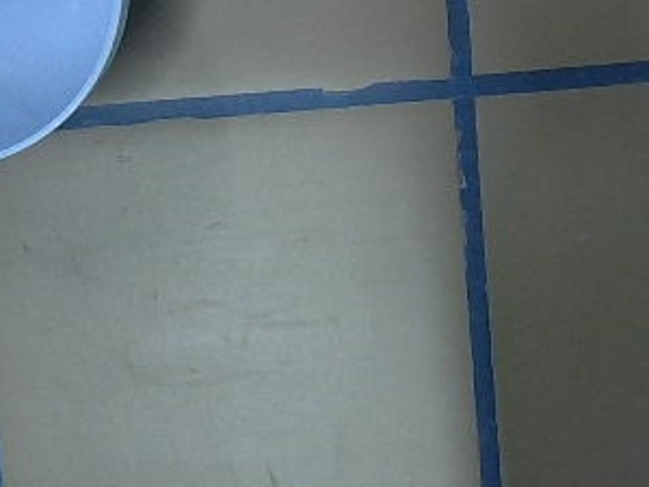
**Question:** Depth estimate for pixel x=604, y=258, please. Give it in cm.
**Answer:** The camera is 46.5 centimetres from pixel x=604, y=258.

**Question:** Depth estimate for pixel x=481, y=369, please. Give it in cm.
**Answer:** The camera is 48.0 centimetres from pixel x=481, y=369.

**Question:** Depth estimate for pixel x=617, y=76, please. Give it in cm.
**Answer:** The camera is 44.8 centimetres from pixel x=617, y=76.

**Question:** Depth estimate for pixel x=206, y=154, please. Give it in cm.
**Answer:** The camera is 47.1 centimetres from pixel x=206, y=154.

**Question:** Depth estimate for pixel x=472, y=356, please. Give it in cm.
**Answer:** The camera is 47.9 centimetres from pixel x=472, y=356.

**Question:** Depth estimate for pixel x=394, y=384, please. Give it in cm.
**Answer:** The camera is 48.5 centimetres from pixel x=394, y=384.

